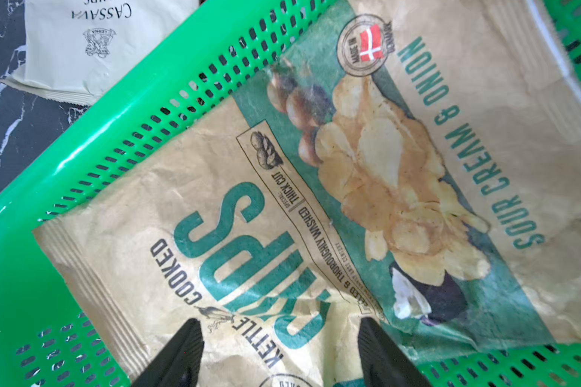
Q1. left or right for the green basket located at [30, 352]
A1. left

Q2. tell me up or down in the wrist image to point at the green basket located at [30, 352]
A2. down

